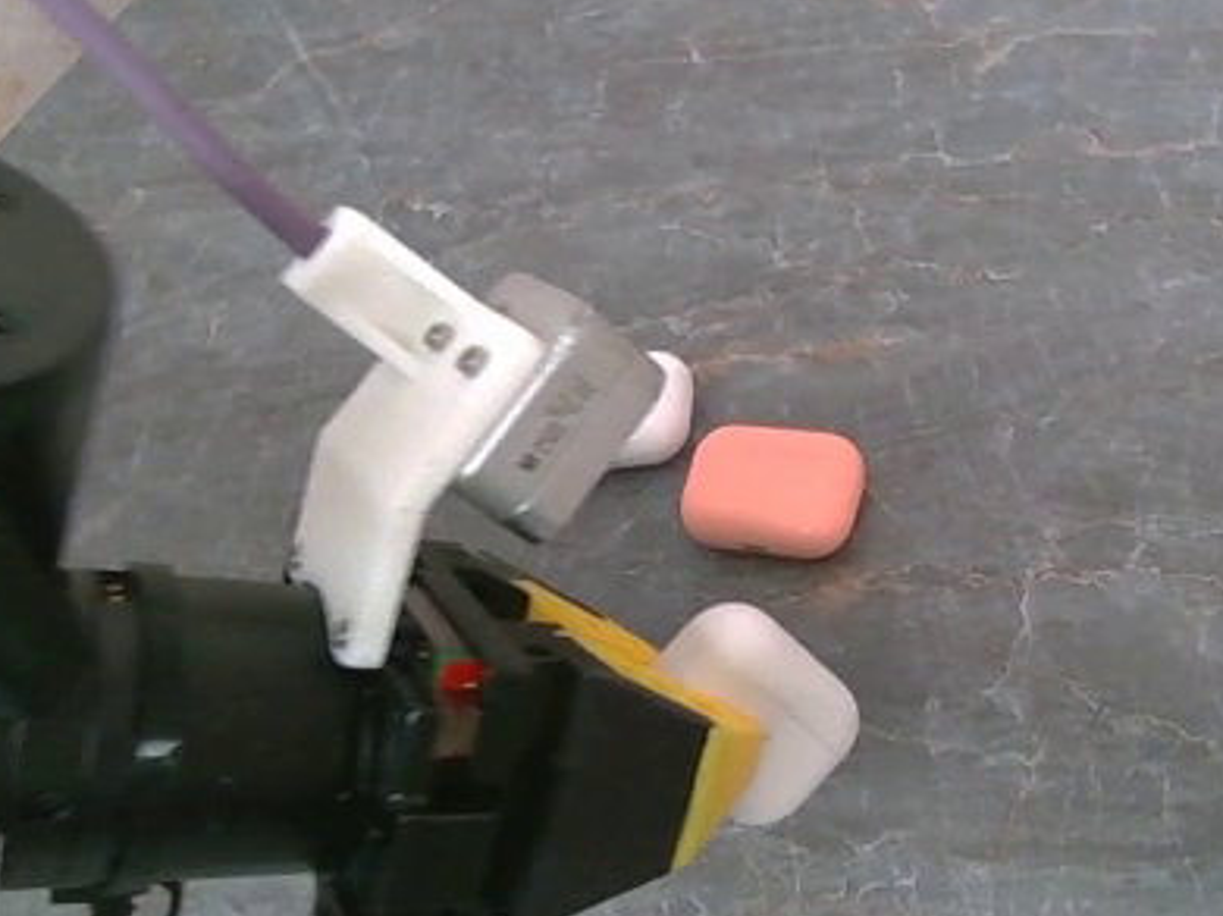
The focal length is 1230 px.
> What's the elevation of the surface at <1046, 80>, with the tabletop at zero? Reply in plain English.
It's 0.0 cm up.
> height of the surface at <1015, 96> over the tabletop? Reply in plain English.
Its height is 0.0 cm.
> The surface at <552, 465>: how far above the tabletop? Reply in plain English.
Its height is 17.4 cm.
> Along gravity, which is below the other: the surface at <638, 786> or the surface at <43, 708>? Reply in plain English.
It's the surface at <638, 786>.
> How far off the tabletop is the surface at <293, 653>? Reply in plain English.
It's 17.3 cm up.
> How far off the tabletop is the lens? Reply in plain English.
It's 34.6 cm up.
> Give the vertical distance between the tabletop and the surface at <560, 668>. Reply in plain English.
It's 14.6 cm up.
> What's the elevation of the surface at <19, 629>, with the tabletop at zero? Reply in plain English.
Its height is 21.7 cm.
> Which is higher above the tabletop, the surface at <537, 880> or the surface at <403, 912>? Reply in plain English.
The surface at <403, 912> is higher.
